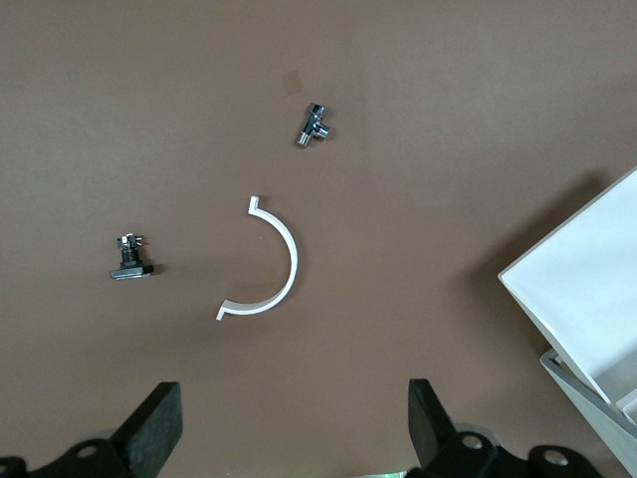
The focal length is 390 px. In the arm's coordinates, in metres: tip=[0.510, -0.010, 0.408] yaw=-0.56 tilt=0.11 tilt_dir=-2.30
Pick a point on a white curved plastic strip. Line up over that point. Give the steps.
White curved plastic strip: at (229, 308)
Going straight down, the gripper lands at: (319, 231)
Error right in the picture ≈ -0.139 m
Error up in the picture ≈ -0.111 m
Picture right, in the arm's axes = (cos(yaw), sin(yaw)) = (cos(-0.56), sin(-0.56)) = (0.847, -0.531)
Picture up, in the arm's axes = (-sin(yaw), cos(yaw)) = (0.531, 0.847)
Move = error right × picture right + error up × picture up = -0.139 × (0.847, -0.531) + (-0.111) × (0.531, 0.847) = (-0.177, -0.020) m
Goal = tip + move = (0.510, -0.010) + (-0.177, -0.020) = (0.333, -0.030) m
Distance to move = √((-0.177)² + (-0.020)²) = 0.178 m
Already lined up (within 0.02 m)? 0.178 ≥ 0.02, so no
